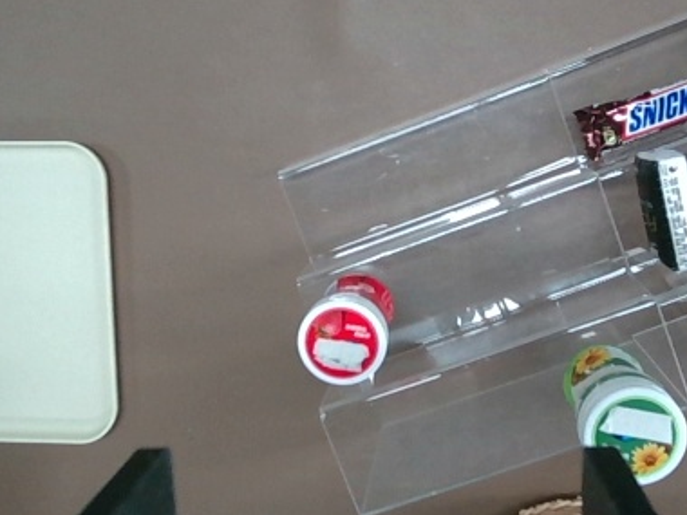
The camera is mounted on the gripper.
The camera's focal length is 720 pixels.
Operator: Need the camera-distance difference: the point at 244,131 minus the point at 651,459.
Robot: 24.8 centimetres
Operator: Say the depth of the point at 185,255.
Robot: 61.6 centimetres
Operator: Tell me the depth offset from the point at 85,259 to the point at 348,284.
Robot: -16.4 centimetres
